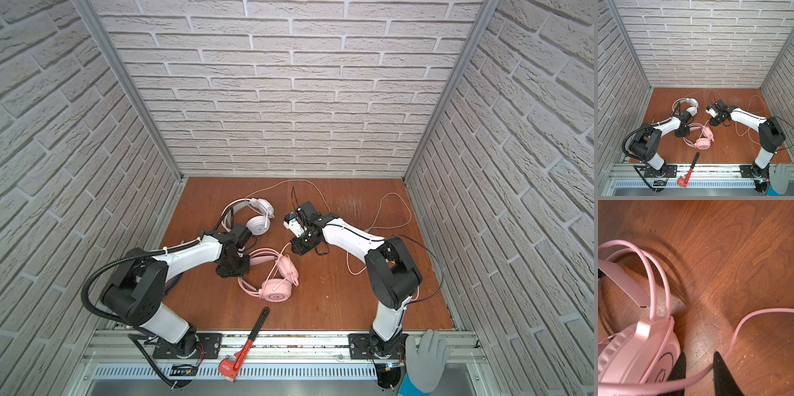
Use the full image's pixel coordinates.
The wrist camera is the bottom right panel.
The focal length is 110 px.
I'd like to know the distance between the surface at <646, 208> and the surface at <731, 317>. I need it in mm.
About 205 millimetres apart.

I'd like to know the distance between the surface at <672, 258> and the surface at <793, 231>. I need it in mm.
About 158 millimetres apart.

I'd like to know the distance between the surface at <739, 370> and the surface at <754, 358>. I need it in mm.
About 26 millimetres apart.

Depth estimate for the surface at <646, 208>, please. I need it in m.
It's 0.175 metres away.

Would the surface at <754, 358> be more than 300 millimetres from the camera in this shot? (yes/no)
No.

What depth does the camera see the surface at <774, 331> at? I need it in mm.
It's about 136 millimetres away.

